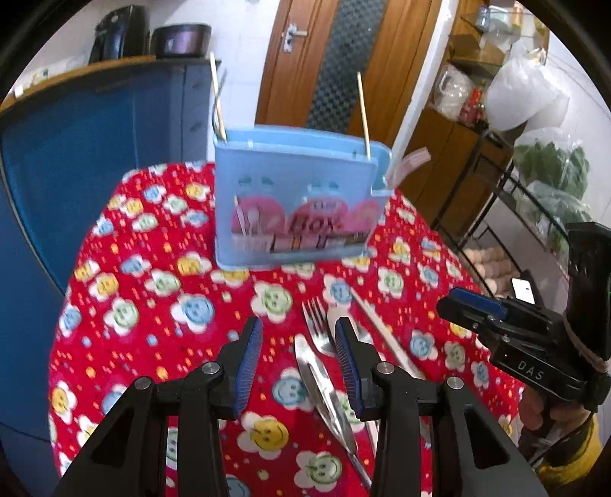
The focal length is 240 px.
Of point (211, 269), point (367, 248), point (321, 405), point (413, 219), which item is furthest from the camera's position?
point (413, 219)

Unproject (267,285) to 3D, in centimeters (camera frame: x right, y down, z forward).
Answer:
(-3.3, 2.3, 22.9)

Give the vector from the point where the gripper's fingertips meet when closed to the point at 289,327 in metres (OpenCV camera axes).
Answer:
(-0.010, 0.026, 0.083)

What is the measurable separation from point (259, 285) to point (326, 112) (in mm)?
1333

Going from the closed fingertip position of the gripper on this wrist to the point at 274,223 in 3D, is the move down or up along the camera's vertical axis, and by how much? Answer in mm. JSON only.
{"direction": "up", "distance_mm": 71}

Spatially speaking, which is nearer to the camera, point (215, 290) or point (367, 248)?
point (215, 290)

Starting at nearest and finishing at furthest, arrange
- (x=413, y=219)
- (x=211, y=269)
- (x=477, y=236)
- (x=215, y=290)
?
1. (x=215, y=290)
2. (x=211, y=269)
3. (x=413, y=219)
4. (x=477, y=236)

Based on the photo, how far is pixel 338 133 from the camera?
1288 millimetres

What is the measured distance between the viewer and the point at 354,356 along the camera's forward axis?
0.273 ft

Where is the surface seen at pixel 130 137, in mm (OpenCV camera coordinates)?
(-534, -390, 520)

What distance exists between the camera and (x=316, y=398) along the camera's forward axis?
0.561 ft

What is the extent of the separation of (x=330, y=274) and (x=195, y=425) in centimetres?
22.3

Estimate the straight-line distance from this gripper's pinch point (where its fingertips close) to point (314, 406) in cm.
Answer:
9.2

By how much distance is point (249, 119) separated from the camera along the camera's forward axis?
1226 millimetres

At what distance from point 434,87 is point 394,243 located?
1.219 m

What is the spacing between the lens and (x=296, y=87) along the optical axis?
106.8 centimetres

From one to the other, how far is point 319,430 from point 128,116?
2.755ft

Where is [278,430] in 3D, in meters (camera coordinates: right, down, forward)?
(-0.017, 0.131, 0.148)

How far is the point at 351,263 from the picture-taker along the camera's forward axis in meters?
0.282

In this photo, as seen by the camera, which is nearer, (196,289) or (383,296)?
(196,289)

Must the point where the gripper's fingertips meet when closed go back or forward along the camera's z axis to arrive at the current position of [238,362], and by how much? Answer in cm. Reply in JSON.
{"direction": "back", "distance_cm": 4.5}

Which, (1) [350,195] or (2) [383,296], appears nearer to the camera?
(1) [350,195]

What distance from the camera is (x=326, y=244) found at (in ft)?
0.878

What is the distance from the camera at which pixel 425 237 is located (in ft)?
1.290

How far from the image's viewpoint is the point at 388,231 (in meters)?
0.379

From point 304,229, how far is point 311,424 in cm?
18.1
